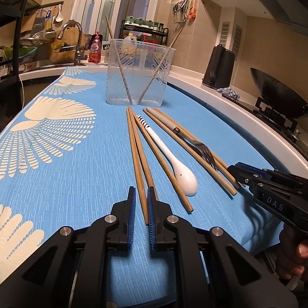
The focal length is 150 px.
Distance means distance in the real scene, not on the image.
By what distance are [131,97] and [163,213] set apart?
0.299 meters

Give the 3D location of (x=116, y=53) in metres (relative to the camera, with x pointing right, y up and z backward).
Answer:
(-0.074, 0.214, -0.248)

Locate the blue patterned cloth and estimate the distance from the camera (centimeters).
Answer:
(59, 166), 13.3 centimeters

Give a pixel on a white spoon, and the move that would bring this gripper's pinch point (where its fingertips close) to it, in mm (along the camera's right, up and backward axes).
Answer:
(179, 170), offset (39, 18, -26)

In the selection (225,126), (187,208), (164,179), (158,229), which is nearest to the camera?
(158,229)

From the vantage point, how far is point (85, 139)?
183 mm

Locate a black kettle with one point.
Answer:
(219,66)

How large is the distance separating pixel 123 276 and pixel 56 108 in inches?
11.80

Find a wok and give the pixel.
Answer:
(279, 95)

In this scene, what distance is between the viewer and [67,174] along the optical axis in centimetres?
12.9

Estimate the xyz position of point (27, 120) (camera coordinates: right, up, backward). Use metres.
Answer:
(-0.217, 0.059, -0.177)

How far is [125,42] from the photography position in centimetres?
23.5

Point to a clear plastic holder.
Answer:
[139, 73]

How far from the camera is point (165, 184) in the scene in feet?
0.484

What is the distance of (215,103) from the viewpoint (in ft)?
1.378

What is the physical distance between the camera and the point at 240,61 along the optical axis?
2.580 ft

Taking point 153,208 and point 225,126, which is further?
point 225,126

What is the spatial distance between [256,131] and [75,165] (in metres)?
0.382

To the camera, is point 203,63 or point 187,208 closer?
point 187,208

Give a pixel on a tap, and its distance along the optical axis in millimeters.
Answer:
(78,52), 798 millimeters

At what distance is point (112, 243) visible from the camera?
0.204ft

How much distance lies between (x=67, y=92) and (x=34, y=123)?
7.86 inches

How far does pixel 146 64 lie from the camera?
0.933 feet
